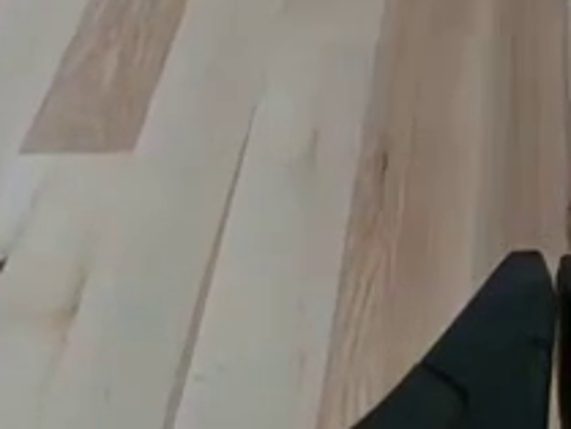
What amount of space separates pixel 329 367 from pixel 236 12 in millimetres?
172

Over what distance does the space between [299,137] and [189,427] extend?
0.366 ft

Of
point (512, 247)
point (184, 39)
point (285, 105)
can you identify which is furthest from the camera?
point (184, 39)

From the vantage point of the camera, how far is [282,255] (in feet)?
1.015

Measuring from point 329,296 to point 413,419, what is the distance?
0.231 meters

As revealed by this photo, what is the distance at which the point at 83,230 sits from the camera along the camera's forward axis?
0.336m

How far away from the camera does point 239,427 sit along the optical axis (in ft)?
0.914

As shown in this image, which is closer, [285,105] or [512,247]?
[512,247]

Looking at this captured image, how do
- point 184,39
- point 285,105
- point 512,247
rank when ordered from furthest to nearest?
1. point 184,39
2. point 285,105
3. point 512,247

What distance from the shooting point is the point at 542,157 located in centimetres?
30.5

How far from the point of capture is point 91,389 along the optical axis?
11.76 inches

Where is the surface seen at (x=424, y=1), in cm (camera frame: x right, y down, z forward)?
(5.8, -8.9, 36.3)

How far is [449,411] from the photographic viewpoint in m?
0.066

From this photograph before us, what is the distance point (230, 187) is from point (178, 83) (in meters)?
0.060

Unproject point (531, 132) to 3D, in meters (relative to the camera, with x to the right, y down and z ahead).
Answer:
(0.089, -0.029, 0.313)

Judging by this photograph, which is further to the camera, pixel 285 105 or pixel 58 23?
pixel 58 23

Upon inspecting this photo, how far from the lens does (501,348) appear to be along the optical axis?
0.248 ft

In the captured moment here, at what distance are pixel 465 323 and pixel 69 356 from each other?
243 mm

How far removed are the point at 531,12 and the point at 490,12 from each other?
17 millimetres

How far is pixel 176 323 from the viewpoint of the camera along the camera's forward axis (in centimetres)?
30.4

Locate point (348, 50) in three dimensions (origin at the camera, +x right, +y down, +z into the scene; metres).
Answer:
(0.026, -0.066, 0.357)

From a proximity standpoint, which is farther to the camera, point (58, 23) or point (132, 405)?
point (58, 23)

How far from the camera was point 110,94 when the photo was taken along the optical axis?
1.222ft
